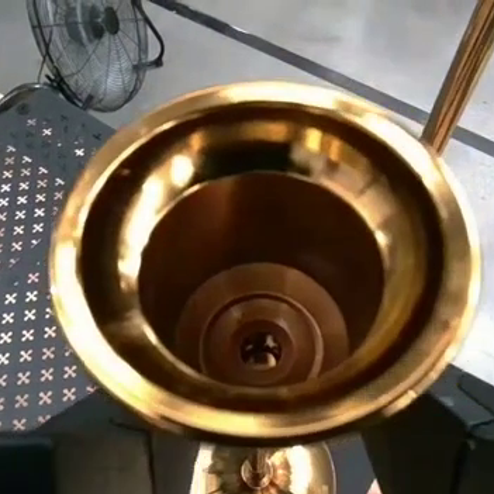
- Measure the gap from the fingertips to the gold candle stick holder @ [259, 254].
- ~1.0 inches
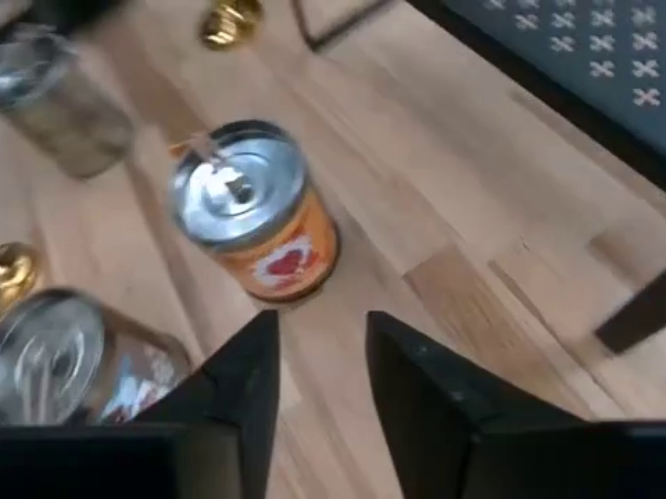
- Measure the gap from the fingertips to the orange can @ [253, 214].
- ~4.8 inches
